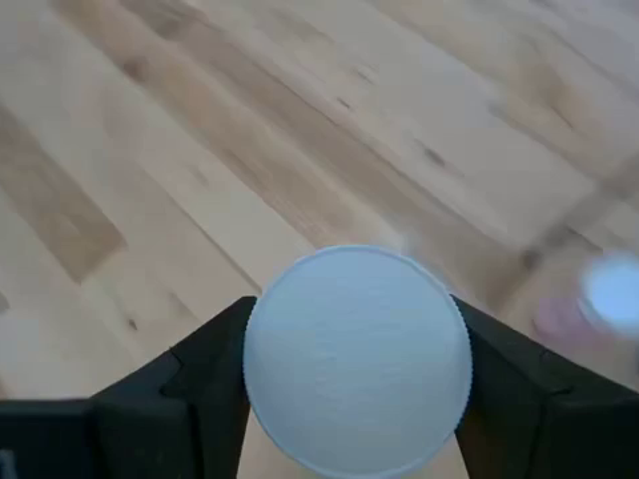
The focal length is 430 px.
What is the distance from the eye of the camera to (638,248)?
0.907 ft

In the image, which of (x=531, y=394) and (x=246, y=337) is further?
(x=246, y=337)

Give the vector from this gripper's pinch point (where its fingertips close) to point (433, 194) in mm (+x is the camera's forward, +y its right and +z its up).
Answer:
(190, 71, 49)

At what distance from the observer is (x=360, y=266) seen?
0.088 metres

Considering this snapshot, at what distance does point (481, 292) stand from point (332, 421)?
0.218 m

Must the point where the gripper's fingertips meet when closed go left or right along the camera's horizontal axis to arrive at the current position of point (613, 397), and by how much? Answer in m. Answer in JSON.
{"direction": "right", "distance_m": 0.035}

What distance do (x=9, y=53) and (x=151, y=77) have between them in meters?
0.144

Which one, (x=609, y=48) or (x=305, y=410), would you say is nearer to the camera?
(x=305, y=410)

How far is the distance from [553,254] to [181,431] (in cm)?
27.6

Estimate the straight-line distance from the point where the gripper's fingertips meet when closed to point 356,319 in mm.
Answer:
26

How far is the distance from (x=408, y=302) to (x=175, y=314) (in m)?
0.231

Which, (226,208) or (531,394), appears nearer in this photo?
(531,394)

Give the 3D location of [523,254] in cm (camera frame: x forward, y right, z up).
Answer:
(28.0, 13.0, -1.0)

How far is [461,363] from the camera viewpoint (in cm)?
8.3

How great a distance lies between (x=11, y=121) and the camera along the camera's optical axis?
0.348 meters

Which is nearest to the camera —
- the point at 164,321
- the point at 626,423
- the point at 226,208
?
the point at 626,423

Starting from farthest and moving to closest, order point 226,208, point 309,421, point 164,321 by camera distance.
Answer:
point 226,208, point 164,321, point 309,421

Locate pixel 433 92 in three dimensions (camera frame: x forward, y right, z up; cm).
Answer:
(32.7, 8.5, 11.0)

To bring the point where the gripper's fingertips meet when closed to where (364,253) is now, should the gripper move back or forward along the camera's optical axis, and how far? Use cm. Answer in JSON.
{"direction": "back", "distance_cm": 2.0}

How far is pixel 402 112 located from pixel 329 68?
0.229 feet

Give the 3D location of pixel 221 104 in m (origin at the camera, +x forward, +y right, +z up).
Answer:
(0.338, -0.077, 0.106)

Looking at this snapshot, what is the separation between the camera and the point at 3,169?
13.09 inches

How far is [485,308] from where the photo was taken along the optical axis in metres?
0.271

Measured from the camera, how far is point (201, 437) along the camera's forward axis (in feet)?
0.220

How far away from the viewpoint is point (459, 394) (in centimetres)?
8.0

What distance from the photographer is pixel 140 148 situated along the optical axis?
0.329m

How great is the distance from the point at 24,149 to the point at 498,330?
382 millimetres
